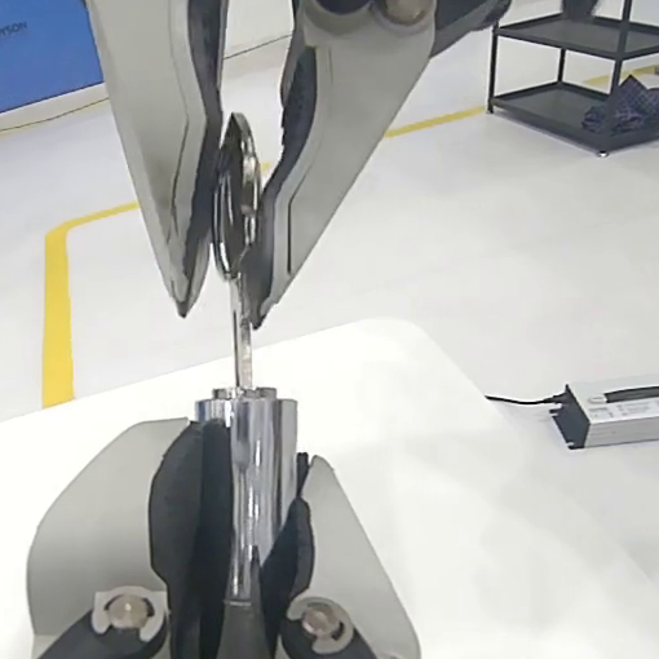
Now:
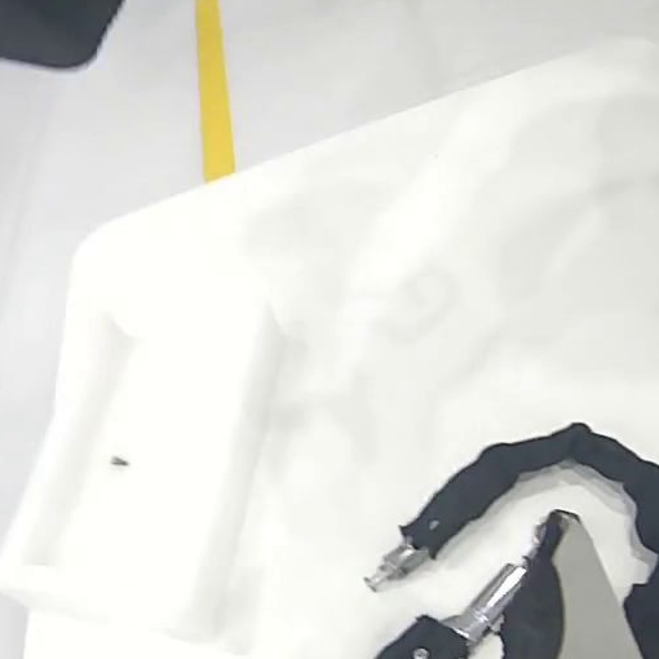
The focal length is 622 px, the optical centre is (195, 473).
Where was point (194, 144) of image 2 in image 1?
[34, 366]
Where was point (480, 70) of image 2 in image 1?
[287, 313]
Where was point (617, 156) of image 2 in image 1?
[374, 420]
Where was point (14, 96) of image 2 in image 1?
out of view
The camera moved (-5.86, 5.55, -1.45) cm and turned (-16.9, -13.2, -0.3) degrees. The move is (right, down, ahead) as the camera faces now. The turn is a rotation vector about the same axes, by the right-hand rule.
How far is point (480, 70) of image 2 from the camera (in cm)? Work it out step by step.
Same point in image 1: (287, 313)
Lens distortion: too large to triangulate
Depth by eye ≈ 158.9 cm
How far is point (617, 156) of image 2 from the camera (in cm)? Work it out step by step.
Same point in image 1: (374, 420)
Lens distortion: too large to triangulate
Depth by eye ≈ 46.7 cm
